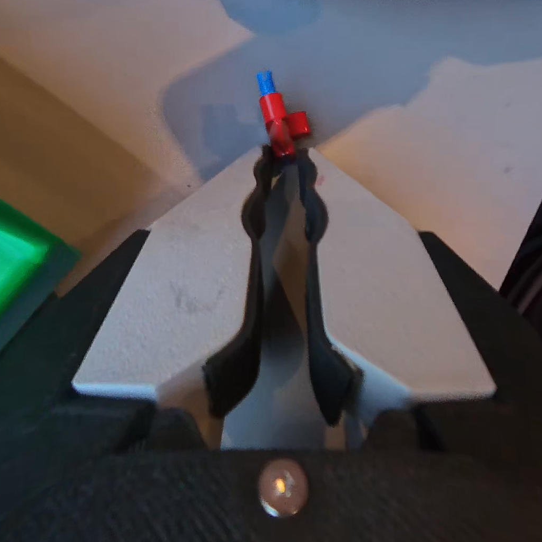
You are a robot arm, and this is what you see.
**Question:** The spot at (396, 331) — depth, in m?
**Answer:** 0.075 m

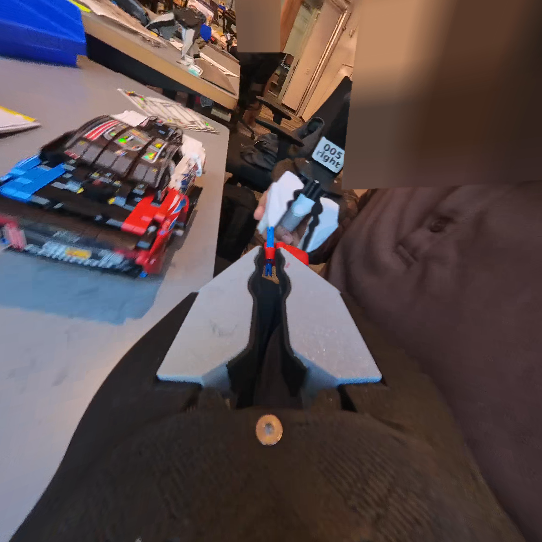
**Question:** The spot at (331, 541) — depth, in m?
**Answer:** 0.037 m

